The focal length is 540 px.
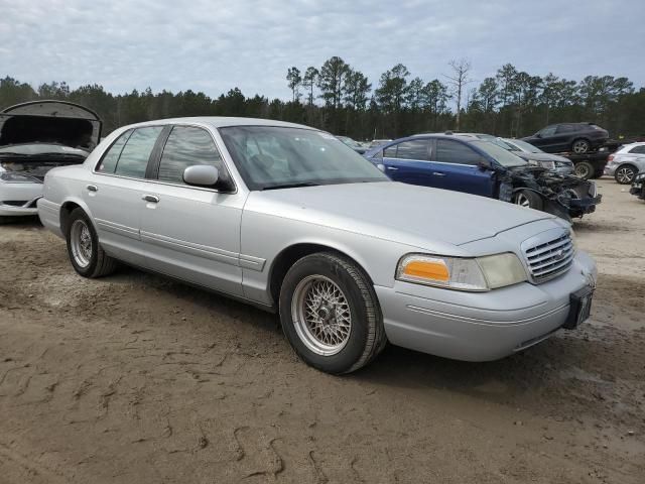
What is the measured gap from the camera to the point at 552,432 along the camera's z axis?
2727 mm

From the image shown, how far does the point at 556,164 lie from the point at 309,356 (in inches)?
463

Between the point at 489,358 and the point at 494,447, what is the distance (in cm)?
46

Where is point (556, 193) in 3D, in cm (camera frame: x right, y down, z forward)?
(382, -80, 876)

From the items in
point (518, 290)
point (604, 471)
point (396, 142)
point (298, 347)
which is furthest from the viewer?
point (396, 142)

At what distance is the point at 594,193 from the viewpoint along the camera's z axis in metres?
9.20

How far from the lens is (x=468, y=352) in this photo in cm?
282

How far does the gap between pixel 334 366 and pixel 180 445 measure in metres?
1.05

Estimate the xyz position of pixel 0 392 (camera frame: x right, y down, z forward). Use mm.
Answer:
(-1779, 832, 2965)

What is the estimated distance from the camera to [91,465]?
2334 millimetres

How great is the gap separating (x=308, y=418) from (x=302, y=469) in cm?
44

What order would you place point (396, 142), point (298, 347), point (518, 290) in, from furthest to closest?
point (396, 142) → point (298, 347) → point (518, 290)

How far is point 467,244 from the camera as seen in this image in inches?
112

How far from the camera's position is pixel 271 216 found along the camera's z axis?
11.2 ft

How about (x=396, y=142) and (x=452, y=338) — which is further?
(x=396, y=142)

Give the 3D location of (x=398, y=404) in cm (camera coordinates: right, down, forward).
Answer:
(42, 90, 296)

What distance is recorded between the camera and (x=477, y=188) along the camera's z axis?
28.9 feet

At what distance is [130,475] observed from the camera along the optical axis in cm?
227

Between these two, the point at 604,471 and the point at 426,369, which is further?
the point at 426,369

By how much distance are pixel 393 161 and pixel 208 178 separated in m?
6.59

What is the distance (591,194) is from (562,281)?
682cm

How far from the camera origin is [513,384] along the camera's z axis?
324cm

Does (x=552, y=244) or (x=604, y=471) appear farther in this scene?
(x=552, y=244)
